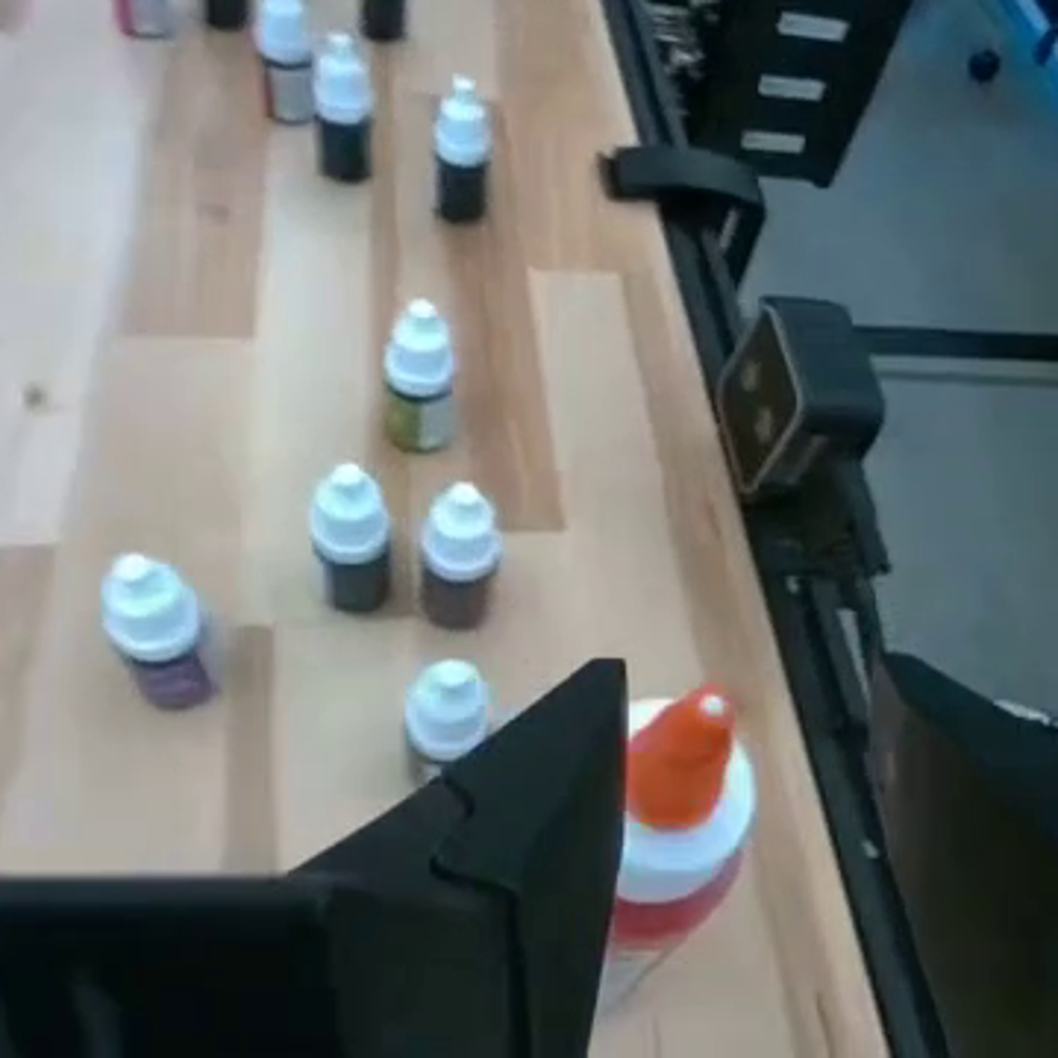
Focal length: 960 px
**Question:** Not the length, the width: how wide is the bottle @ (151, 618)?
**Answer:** 0.018 meters

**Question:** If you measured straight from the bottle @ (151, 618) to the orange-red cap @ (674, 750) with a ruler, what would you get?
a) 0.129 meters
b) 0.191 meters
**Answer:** a

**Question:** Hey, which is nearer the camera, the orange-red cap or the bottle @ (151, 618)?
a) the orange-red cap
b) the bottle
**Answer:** a

